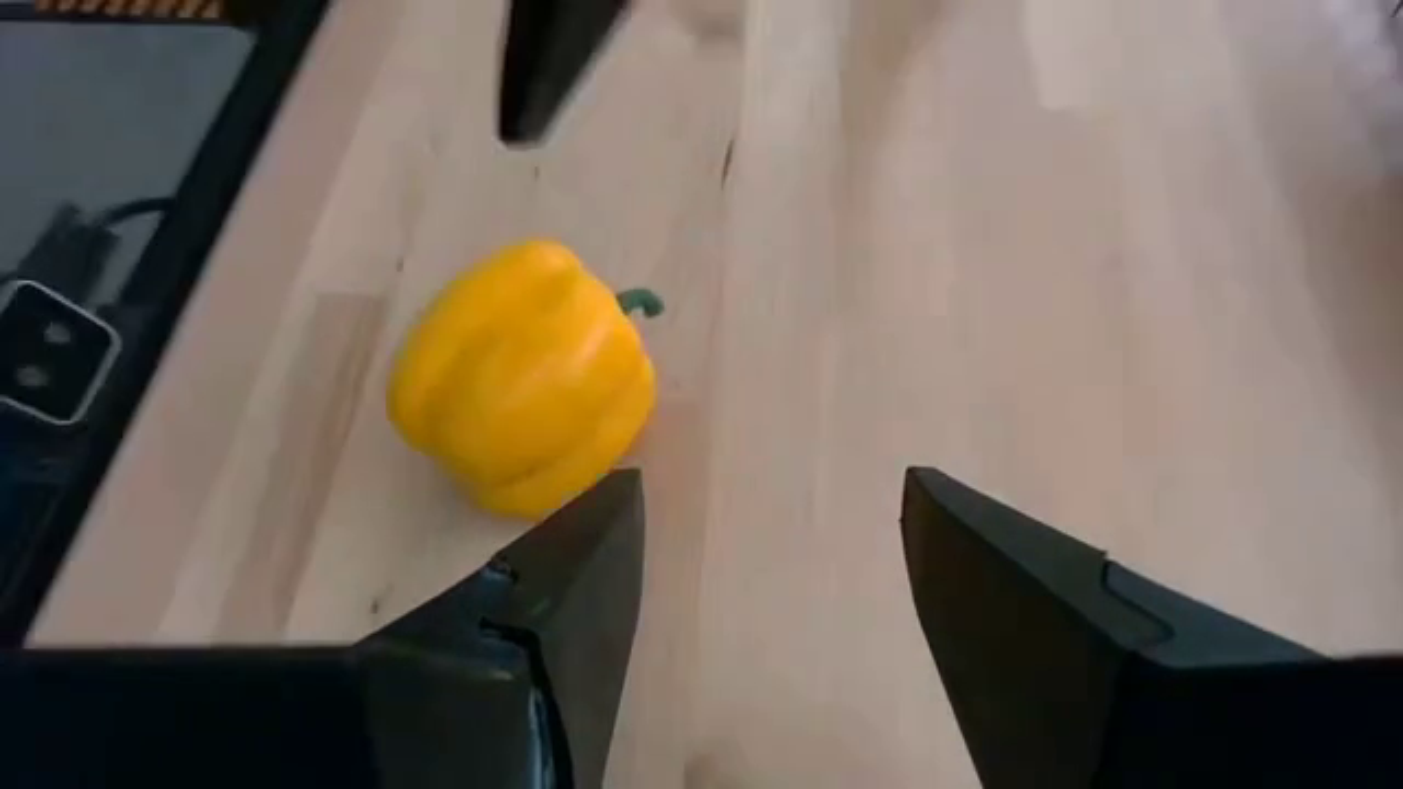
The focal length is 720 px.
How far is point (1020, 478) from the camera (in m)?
0.256
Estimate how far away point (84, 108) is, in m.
0.358
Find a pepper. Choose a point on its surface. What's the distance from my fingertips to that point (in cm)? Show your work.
Where the fingertips would meet: at (770, 514), depth: about 10.9 cm
Pepper: at (522, 378), depth: about 20.3 cm
Ahead = object depth - fingertip depth = 20.3 - 10.9 = 9.4 cm
Right of the fingertips: about -6.1 cm
Down from the fingertips: about -2.3 cm
Total distance = sqrt(ahead^2 + right^2 + down^2) = sqrt(9.4^2 + (-6.1)^2 + (-2.3)^2) = 11.4 cm
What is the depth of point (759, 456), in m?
0.263
